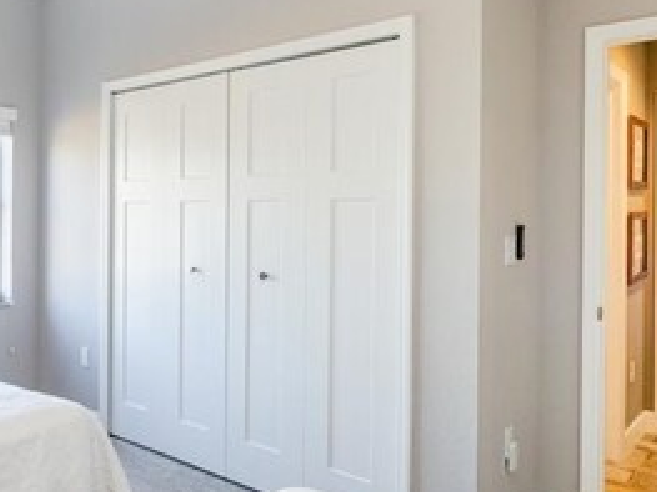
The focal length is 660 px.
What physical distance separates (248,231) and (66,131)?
4.93 feet

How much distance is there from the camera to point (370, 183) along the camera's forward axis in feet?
8.82

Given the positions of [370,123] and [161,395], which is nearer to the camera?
[370,123]

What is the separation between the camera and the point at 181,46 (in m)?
3.21

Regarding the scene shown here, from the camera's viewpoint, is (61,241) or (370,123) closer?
(370,123)

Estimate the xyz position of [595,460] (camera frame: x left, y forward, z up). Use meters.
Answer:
(-0.99, 2.92, -0.84)

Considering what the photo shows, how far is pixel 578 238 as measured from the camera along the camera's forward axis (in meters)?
2.92

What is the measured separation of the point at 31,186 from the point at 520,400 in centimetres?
290

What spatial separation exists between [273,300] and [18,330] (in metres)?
1.83

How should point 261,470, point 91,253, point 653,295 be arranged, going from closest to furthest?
point 261,470 → point 91,253 → point 653,295

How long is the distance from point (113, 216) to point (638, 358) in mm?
3082

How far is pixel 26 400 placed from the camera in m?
1.99

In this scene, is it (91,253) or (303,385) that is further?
(91,253)

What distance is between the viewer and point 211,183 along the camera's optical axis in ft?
10.3

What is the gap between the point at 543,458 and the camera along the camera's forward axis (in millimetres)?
2993

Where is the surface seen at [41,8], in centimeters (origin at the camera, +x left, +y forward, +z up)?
(180, 379, 149)

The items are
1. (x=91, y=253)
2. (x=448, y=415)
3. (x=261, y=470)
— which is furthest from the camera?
(x=91, y=253)

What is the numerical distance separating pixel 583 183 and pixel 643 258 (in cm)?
163

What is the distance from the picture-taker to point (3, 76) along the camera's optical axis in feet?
11.8

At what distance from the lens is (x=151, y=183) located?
337 cm

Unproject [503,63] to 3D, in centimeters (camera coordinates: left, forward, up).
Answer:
(-61, 262, 68)

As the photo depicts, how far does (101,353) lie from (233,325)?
991 millimetres

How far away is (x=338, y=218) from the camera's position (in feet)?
9.11
